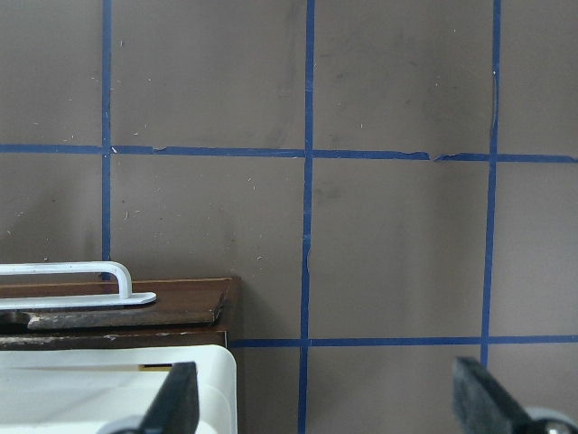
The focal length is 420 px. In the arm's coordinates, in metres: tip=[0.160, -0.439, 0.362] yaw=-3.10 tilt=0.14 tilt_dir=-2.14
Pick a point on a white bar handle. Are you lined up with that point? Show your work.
White bar handle: pixel (111, 267)
Going straight down, the gripper lands at: (280, 267)
Error right in the image ≈ -0.161 m
Error up in the image ≈ 0.019 m
Image right, in the arm's axes = (cos(yaw), sin(yaw)) = (cos(-3.10), sin(-3.10)) = (-0.999, -0.042)
Image up, in the arm's axes = (-sin(yaw), cos(yaw)) = (0.042, -0.999)
Move = error right × image right + error up × image up = -0.161 × (-0.999, -0.042) + 0.019 × (0.042, -0.999) = (0.162, -0.012) m
New position = tip + move = (0.160, -0.439) + (0.162, -0.012) = (0.322, -0.451) m
Length of the move = √(0.162² + (-0.012)²) = 0.162 m
Lined up (within 0.02 m)? 0.162 ≥ 0.02, so no
